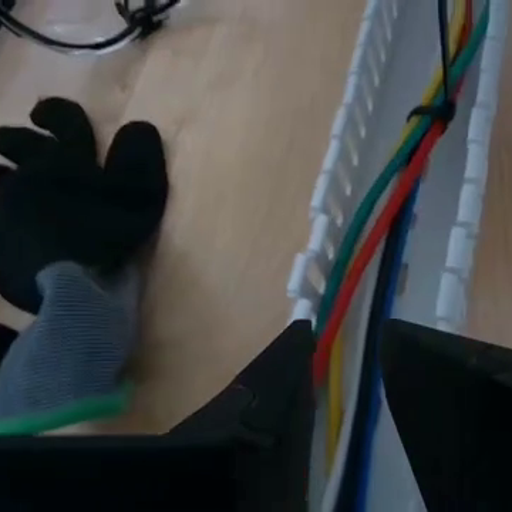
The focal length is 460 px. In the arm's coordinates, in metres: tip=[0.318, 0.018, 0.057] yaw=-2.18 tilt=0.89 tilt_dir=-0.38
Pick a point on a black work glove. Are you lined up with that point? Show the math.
Black work glove: at (76, 212)
Where the gripper would land if lowered straight down: (387, 398)
Offset right in the image ≈ -0.123 m
Offset up in the image ≈ 0.078 m
Image right, in the arm's axes = (cos(yaw), sin(yaw)) = (cos(-2.18), sin(-2.18)) = (-0.572, -0.820)
Image up, in the arm's axes = (-sin(yaw), cos(yaw)) = (0.820, -0.572)
Move = offset right * image right + offset up * image up = -0.123 * (-0.572, -0.820) + 0.078 * (0.820, -0.572) = (0.134, 0.056) m
Goal = tip + move = (0.318, 0.018) + (0.134, 0.056) = (0.452, 0.074) m
Distance to move = sqrt(0.134^2 + 0.056^2) = 0.145 m
Lined up (within 0.02 m)? 0.145 >= 0.02, so no
